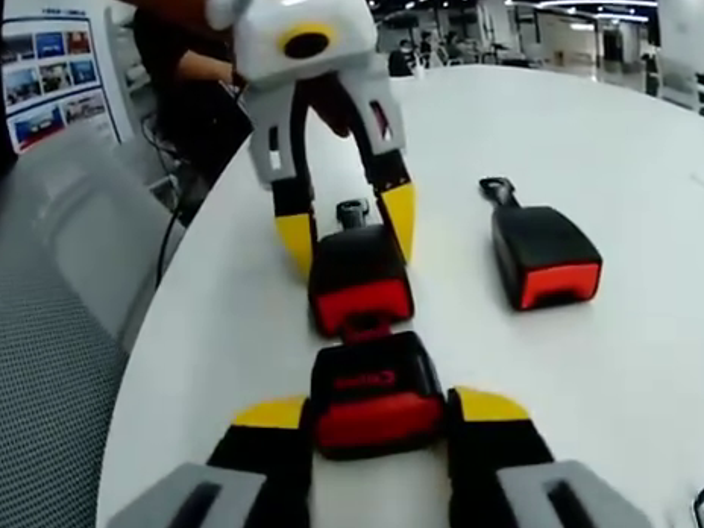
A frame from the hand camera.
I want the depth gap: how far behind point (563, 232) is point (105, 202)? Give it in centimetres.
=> Roughly 10.1 cm.
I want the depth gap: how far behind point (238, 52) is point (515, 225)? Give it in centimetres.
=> Roughly 4.2 cm.
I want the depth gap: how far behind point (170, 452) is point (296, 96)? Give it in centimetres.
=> Roughly 4.9 cm.
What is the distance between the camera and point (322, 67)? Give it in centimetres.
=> Roughly 14.7 cm.
